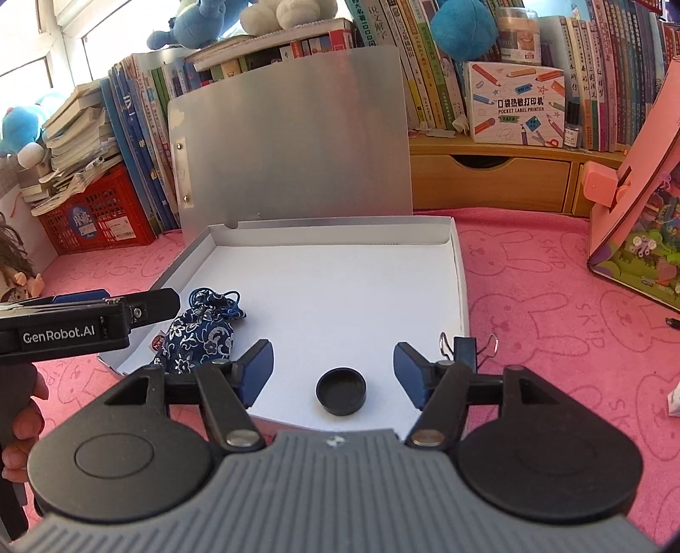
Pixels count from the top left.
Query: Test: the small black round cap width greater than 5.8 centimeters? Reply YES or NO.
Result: NO
